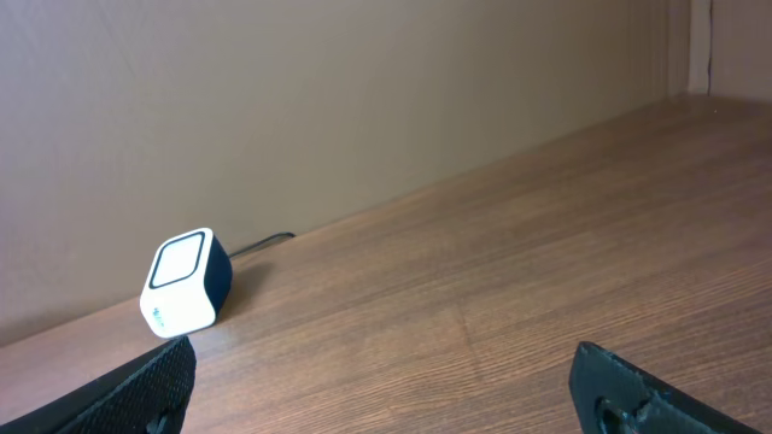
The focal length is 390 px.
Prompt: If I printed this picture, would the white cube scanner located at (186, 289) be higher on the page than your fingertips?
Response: Yes.

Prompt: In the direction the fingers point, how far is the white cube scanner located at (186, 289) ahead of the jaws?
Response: Roughly 31.5 centimeters ahead of the tips.

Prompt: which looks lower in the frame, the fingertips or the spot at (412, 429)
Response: The spot at (412, 429) is lower in the frame.

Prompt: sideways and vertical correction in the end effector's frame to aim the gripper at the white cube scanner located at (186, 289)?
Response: It's 23.8 centimeters to the left and 20.4 centimeters down in the gripper's frame.

